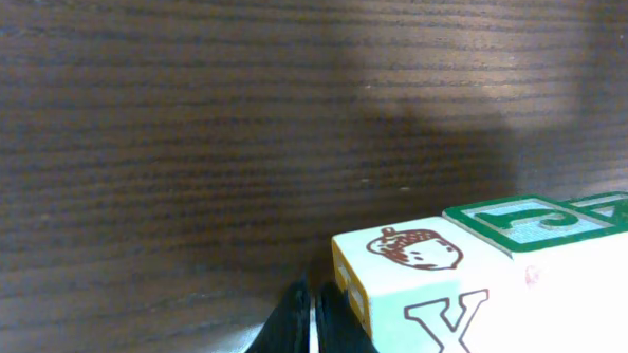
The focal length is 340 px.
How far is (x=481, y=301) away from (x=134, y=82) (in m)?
0.090

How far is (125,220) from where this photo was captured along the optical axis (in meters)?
0.082

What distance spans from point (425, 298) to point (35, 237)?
0.284ft

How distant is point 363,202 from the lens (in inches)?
3.94

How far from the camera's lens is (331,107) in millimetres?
93

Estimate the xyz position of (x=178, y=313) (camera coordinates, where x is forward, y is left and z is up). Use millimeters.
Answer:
(89, 35, -36)

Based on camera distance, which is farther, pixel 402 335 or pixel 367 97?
pixel 367 97

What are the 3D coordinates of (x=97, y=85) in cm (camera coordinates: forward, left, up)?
(7.6, 4.8, 2.0)

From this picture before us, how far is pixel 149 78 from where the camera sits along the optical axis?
7.9 centimetres

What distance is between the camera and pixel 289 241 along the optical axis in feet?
0.311

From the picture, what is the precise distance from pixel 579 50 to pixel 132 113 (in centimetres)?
14.2

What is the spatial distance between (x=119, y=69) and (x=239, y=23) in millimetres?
29

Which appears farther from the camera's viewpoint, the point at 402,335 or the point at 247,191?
the point at 247,191

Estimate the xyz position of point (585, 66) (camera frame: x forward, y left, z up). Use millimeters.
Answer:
(119, -95, 39)

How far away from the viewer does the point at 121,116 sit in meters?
0.079

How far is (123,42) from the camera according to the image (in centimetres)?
7.7

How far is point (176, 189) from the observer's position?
0.084 metres

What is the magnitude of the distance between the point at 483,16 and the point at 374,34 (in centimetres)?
3.8

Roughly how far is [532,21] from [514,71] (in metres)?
0.017

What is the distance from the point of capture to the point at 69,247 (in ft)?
0.259
